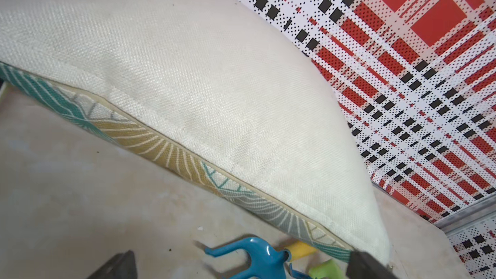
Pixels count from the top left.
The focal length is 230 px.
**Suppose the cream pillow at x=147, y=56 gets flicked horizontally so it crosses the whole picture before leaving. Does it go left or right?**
right

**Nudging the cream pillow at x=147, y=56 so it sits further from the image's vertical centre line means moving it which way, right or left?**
left

